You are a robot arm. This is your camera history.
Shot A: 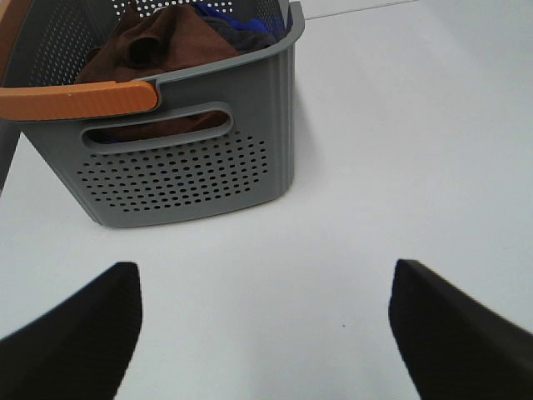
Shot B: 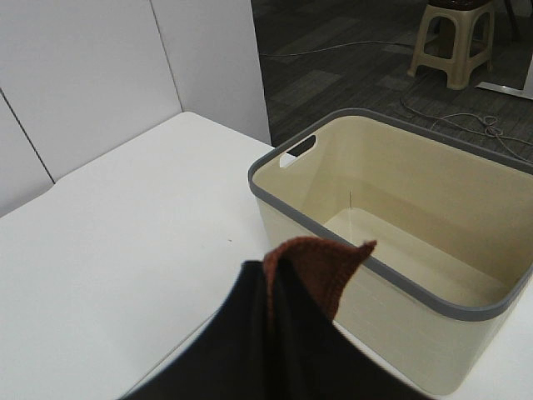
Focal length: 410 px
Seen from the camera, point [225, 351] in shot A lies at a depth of 14.0 inches.
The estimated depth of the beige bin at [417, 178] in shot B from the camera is 26.8 inches.
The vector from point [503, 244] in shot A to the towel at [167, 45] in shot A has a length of 15.6 inches.
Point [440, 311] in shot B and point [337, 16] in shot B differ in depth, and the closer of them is point [440, 311] in shot B.
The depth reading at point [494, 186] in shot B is 22.8 inches.
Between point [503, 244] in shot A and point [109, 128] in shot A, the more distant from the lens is point [503, 244] in shot A.
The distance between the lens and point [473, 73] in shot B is 113.4 inches.
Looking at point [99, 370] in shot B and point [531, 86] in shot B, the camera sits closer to point [99, 370] in shot B.
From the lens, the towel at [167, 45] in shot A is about 17.7 inches away.
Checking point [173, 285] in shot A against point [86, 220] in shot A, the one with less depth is point [173, 285] in shot A.
